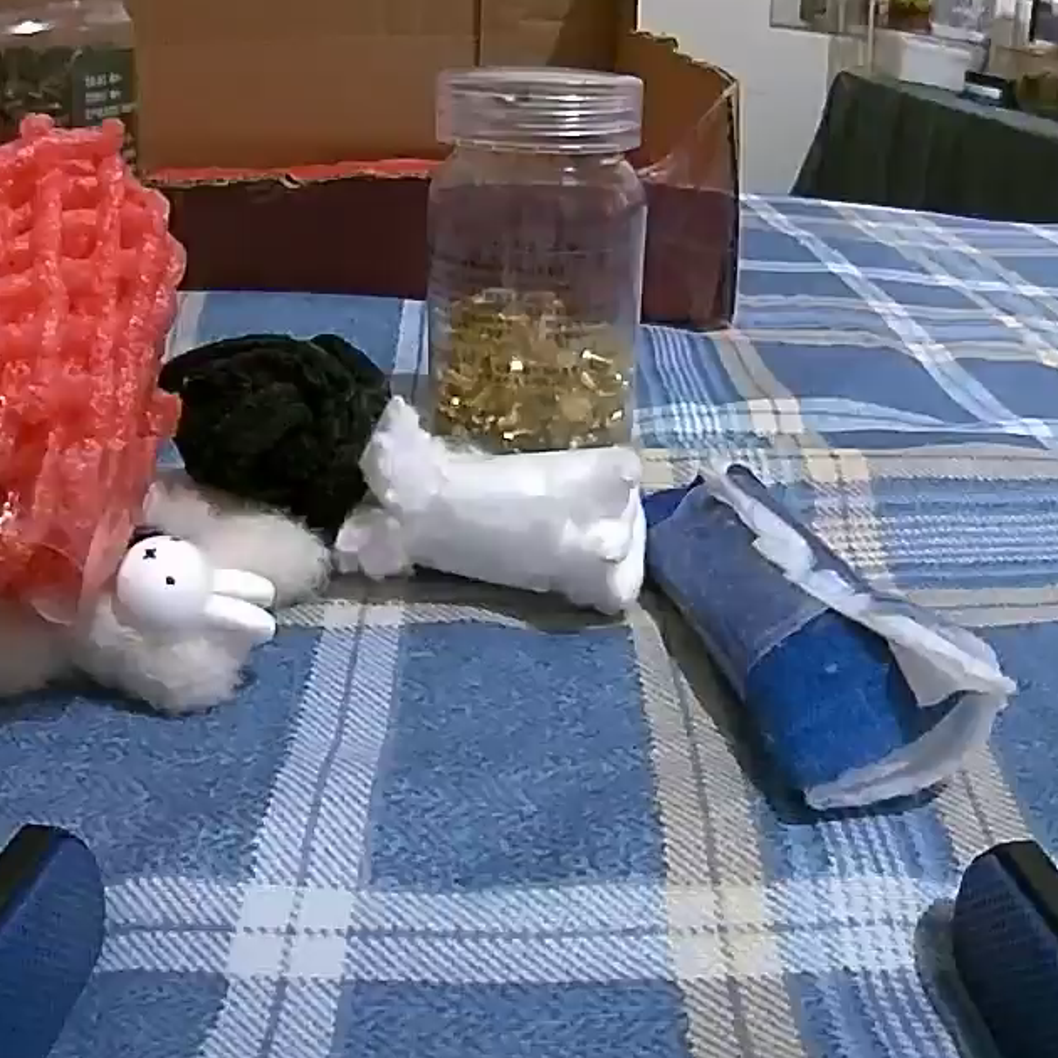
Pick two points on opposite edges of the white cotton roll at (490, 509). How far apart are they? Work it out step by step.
True span ~ 4.4 cm
Edges: (365, 483), (645, 543)
Apparent span = sqrt((645 - 365)**2 + (543 - 483)**2) = 286 px
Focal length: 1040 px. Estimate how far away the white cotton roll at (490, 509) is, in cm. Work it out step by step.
Distance from the camera = focal length * true span / apparent span = 1040 * 4.4 / 286 = 16.0 cm
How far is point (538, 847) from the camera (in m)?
0.117
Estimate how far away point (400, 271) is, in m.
0.274
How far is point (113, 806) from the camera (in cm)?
11.9
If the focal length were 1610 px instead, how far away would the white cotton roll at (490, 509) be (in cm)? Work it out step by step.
Distance from the camera = focal length * true span / apparent span = 1610 * 4.4 / 286 = 24.8 cm
